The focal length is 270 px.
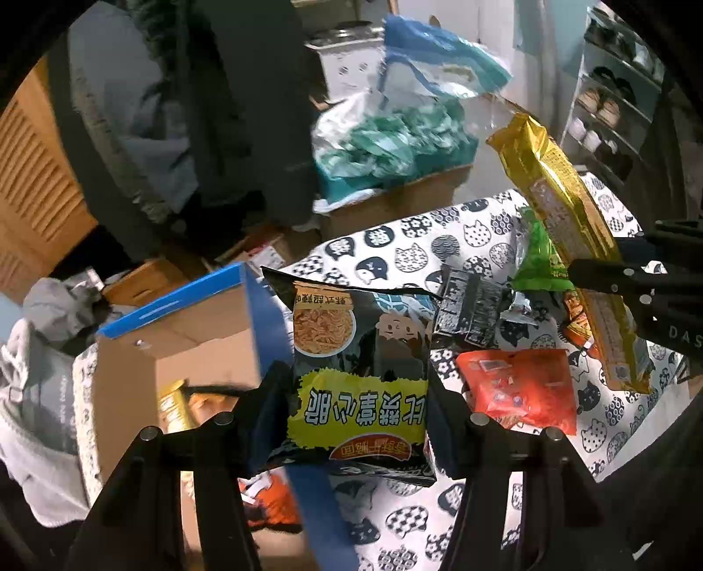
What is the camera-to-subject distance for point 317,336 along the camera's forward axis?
0.306 feet

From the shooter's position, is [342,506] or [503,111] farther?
[503,111]

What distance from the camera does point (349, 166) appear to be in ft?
1.34

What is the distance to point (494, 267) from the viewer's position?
0.31m

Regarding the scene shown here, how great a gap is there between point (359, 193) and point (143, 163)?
0.41 metres

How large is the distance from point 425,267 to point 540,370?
0.18m

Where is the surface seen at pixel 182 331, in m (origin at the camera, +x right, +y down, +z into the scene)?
(-0.199, 0.041, 0.273)

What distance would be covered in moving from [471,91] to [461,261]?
314mm

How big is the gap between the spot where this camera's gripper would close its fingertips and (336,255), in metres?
0.21

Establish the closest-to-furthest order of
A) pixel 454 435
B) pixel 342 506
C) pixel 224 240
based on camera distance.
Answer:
pixel 454 435
pixel 342 506
pixel 224 240

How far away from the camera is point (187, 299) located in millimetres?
230

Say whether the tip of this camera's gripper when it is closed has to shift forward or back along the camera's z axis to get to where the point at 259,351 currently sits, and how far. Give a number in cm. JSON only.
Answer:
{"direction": "forward", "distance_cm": 5.4}

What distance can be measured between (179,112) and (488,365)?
0.64m

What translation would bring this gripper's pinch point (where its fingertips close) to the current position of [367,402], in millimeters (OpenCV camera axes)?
(6, 3, -41)

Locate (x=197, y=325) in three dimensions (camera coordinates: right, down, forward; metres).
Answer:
(-0.174, 0.034, 0.273)

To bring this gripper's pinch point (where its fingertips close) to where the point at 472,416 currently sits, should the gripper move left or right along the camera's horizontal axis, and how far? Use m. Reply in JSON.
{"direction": "right", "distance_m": 0.039}

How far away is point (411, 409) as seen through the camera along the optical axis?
92 millimetres

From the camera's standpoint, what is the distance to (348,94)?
547mm

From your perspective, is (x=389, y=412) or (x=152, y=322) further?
(x=152, y=322)

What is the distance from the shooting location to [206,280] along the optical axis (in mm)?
220

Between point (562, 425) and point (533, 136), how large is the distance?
0.27 metres

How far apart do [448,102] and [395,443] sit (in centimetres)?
50.5

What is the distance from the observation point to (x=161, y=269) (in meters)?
0.65

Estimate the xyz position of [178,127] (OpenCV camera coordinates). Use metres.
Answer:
(-0.334, -0.329, 0.367)

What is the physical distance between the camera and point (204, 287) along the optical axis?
0.740ft

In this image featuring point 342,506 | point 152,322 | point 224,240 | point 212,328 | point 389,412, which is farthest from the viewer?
point 224,240

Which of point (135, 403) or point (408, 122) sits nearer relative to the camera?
point (135, 403)
